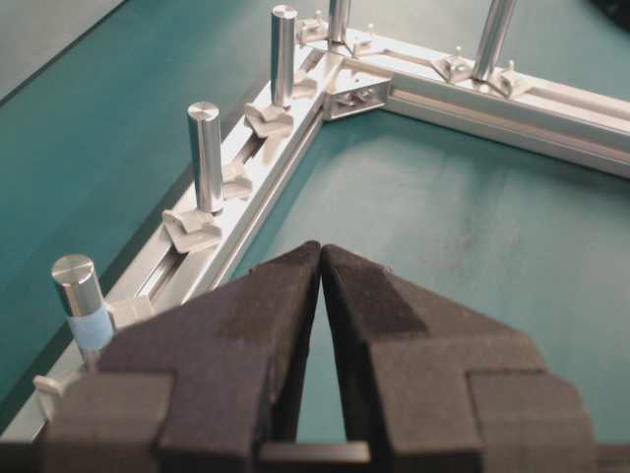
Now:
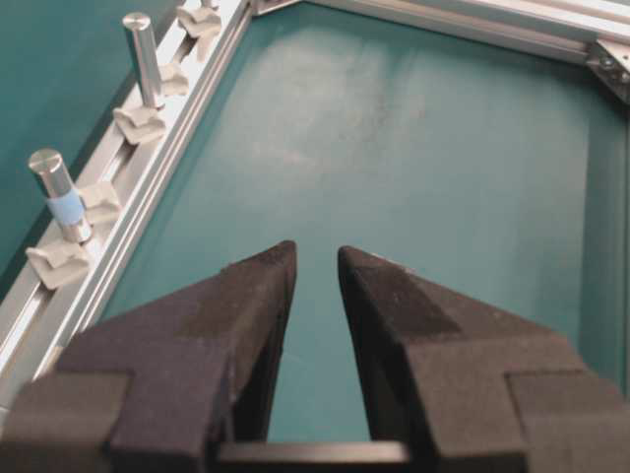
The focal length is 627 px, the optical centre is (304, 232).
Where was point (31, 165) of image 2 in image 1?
[54, 273]
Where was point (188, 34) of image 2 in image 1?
[255, 134]
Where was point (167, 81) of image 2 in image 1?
[228, 182]
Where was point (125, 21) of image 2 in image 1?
[191, 110]
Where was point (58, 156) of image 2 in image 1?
[90, 264]
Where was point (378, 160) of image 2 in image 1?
[467, 292]
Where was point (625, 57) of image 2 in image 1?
out of view
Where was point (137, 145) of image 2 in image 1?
[186, 254]
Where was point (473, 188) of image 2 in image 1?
[584, 336]
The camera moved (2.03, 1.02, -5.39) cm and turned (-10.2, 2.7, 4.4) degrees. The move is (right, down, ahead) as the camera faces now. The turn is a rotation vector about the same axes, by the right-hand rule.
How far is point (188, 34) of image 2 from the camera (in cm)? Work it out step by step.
Same point in image 1: (255, 134)
Lens distortion: small
Without the rotation = (255, 134) rotated by (10.2, -2.7, -4.4) degrees = (210, 20)
Parallax in x = 210 − 188 = 22 px
Pixels from centre = 210 − 304 = -94 px
Depth = (focal length × move right − pixels from centre × move ahead) ÷ parallax = (627 × 2.03 − (-94) × (-5.39)) ÷ 22 = (1272.81 − 506.66) ÷ 22 = 766.15 ÷ 22 = 34.8 cm
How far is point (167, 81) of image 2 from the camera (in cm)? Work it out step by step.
Same point in image 1: (228, 182)
Lens distortion: small
Without the rotation = (228, 182) rotated by (10.2, -2.7, -4.4) degrees = (187, 74)
Parallax in x = 187 − 167 = 20 px
Pixels from centre = 187 − 304 = -117 px
Depth = (focal length × move right − pixels from centre × move ahead) ÷ parallax = (627 × 2.03 − (-117) × (-5.39)) ÷ 20 = (1272.81 − 630.63) ÷ 20 = 642.18 ÷ 20 = 32.1 cm
